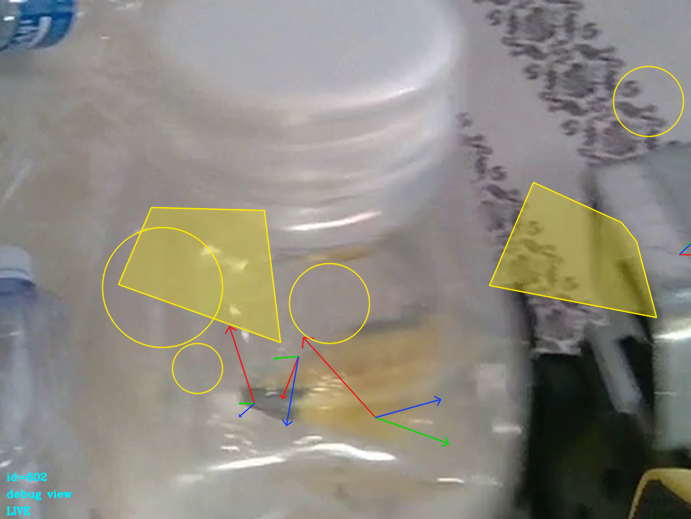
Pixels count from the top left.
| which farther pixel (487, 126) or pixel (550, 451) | Pixel (487, 126) |
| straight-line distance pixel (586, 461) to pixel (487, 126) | 21.1 inches |
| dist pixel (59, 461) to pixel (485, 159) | 19.1 inches |
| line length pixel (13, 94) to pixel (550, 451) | 14.9 inches |
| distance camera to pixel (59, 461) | 12.7 inches |
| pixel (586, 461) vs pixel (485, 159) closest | Pixel (586, 461) |
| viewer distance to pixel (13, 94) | 16.8 inches |
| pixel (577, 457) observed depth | 7.2 inches |
